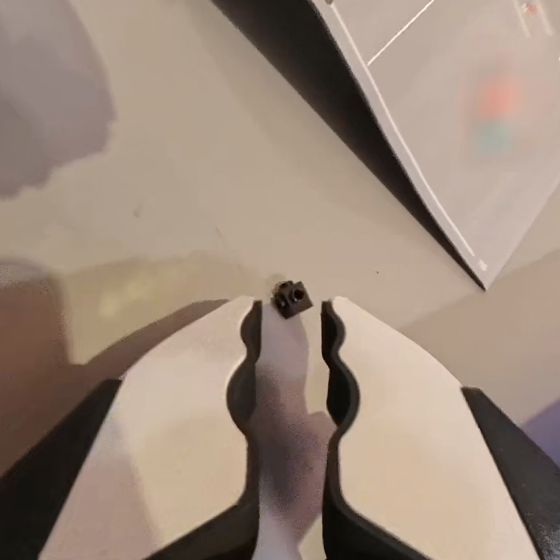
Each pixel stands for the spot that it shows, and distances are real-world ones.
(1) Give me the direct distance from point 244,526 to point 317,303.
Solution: approx 10.6 cm
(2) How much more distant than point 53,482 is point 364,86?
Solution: by 9.6 cm
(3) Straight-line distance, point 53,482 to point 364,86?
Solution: Somewhere around 14.8 cm.
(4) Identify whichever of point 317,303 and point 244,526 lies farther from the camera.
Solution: Point 317,303, I'd say.
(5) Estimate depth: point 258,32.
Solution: About 19.0 cm.
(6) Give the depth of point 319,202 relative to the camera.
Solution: It's 18.1 cm away.
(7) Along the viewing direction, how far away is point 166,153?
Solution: It's roughly 16.7 cm from the lens.
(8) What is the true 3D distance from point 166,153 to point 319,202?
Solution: The distance is about 5.6 cm.
